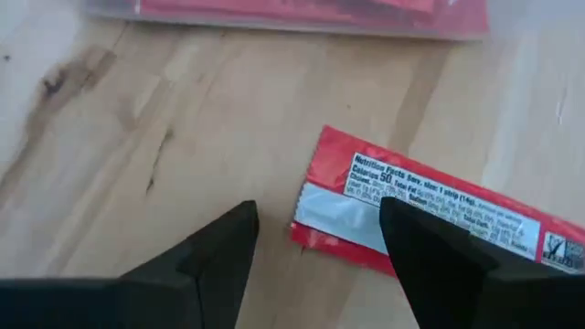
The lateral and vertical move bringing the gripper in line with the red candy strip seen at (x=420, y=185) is 38 mm right and 10 mm up.
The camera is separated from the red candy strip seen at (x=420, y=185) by 110 mm.
